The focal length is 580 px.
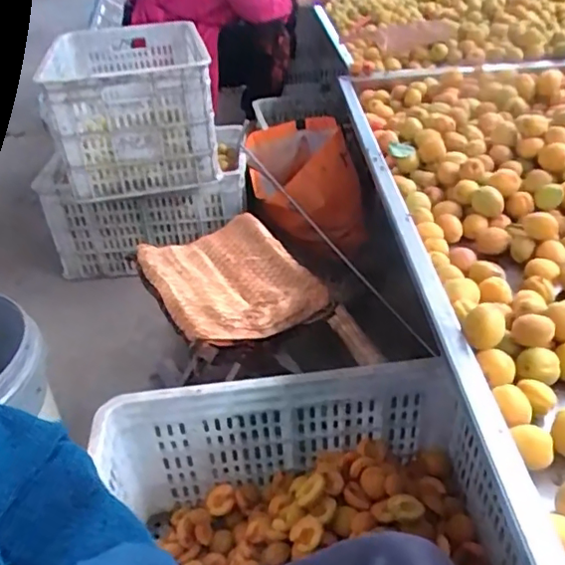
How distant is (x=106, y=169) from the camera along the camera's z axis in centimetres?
129.4

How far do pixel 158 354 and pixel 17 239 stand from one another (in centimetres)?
64.3

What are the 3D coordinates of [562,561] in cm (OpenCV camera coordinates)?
(20.4, 20.3, 42.4)

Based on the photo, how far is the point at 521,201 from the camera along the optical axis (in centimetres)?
88.2

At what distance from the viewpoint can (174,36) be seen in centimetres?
159.9

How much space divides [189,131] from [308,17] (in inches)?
50.37

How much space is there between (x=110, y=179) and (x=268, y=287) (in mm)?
541

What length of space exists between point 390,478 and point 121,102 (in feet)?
2.969

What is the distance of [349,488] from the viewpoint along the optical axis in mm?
827

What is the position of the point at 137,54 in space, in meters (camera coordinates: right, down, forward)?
(-0.400, -0.631, 1.608)

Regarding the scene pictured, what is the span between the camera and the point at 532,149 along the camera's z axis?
0.944 meters

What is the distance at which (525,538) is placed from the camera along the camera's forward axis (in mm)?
434

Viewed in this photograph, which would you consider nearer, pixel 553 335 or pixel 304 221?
pixel 553 335

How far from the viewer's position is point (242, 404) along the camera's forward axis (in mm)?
837

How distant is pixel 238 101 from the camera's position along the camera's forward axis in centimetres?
201.0

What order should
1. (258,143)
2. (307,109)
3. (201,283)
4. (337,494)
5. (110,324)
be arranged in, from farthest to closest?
(307,109) → (258,143) → (110,324) → (201,283) → (337,494)

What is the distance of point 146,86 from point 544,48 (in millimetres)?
1105

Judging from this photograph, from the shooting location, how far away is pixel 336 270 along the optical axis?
1403mm

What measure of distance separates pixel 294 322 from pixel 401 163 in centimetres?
34.3

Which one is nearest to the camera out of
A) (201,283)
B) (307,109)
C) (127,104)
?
(201,283)

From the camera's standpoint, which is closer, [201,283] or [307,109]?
[201,283]

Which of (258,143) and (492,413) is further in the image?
(258,143)

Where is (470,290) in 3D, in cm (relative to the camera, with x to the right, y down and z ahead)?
(22.2, 1.0, 68.8)
